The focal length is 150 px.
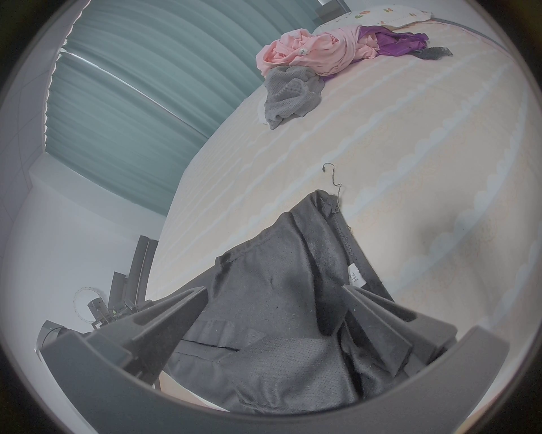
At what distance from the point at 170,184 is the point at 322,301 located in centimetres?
228.7

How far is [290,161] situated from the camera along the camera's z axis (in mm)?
226

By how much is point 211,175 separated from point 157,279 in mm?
533

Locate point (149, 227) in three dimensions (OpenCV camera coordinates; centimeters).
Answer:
(-193.1, 16.3, 191.0)

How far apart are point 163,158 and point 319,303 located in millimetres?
2047

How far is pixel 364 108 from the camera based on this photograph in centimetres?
16.4

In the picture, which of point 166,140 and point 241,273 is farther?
point 166,140

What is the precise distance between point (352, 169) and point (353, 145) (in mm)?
39

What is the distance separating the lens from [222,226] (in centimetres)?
28.5

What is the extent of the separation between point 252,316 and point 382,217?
0.17m

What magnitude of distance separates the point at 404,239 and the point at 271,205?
0.540 ft

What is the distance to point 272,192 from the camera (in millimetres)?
224

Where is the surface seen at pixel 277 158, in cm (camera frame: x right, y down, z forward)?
(1.2, -10.3, 25.1)

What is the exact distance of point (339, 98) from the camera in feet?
0.69

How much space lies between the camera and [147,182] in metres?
1.65

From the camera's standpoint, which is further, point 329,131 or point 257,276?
point 329,131

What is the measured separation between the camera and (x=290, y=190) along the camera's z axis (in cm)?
19.9

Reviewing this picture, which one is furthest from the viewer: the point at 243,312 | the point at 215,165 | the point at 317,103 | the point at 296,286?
the point at 215,165

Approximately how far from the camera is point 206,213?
1.229ft

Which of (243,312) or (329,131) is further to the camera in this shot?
(329,131)

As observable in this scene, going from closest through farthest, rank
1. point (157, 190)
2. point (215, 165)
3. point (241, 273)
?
point (241, 273) → point (215, 165) → point (157, 190)

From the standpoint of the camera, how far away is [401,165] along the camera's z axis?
0.363 ft

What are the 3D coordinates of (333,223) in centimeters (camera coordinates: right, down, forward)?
(6.0, 0.6, 13.5)
